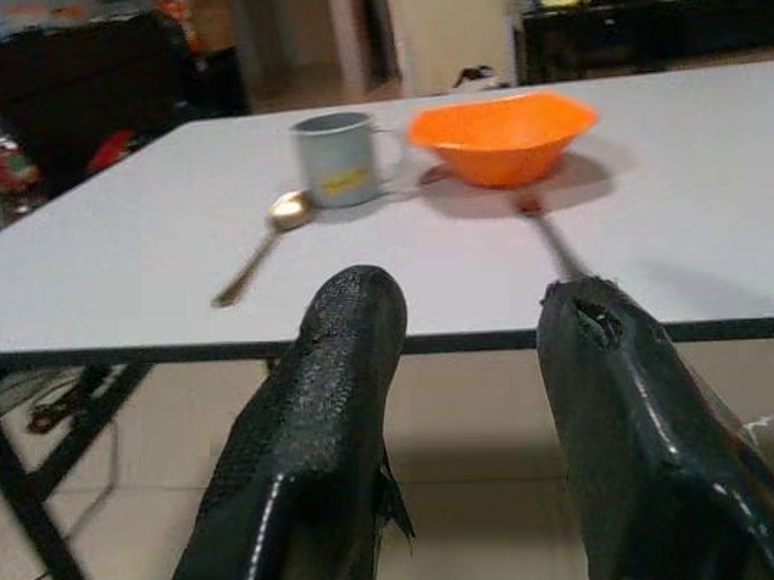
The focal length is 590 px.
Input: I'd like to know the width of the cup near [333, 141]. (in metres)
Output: 0.07 m
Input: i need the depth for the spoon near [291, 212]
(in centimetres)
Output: 52 cm
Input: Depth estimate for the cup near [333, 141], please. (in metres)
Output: 0.52 m
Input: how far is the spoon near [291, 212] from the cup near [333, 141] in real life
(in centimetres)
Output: 7 cm
